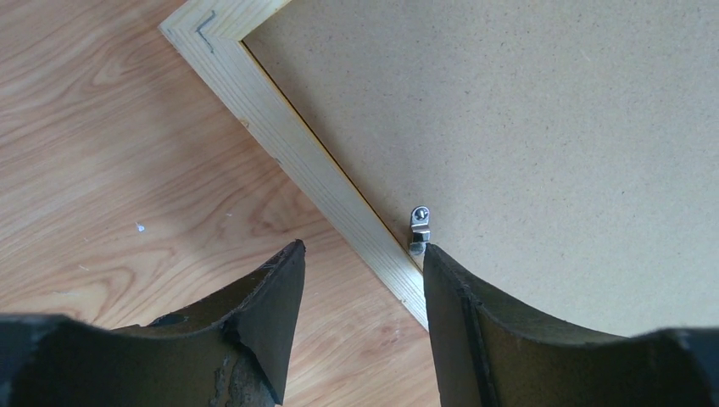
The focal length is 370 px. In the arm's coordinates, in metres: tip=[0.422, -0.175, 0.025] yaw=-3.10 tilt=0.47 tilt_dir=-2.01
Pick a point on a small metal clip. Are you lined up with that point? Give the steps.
Small metal clip: pixel (420, 212)
Going straight down, the gripper lands at: (358, 238)
Error right in the picture ≈ 0.027 m
Error up in the picture ≈ 0.010 m
Picture right, in the arm's axes = (cos(yaw), sin(yaw)) = (cos(-3.10), sin(-3.10)) = (-0.999, -0.042)
Picture up, in the arm's axes = (-sin(yaw), cos(yaw)) = (0.042, -0.999)
Move = error right · picture right + error up · picture up = 0.027 · (-0.999, -0.042) + 0.010 · (0.042, -0.999) = (-0.027, -0.011) m
Target = tip + move = (0.422, -0.175) + (-0.027, -0.011) = (0.395, -0.186) m
Length of the move = √((-0.027)² + (-0.011)²) = 0.029 m
Lined up (within 0.02 m)? 0.029 ≥ 0.02, so no
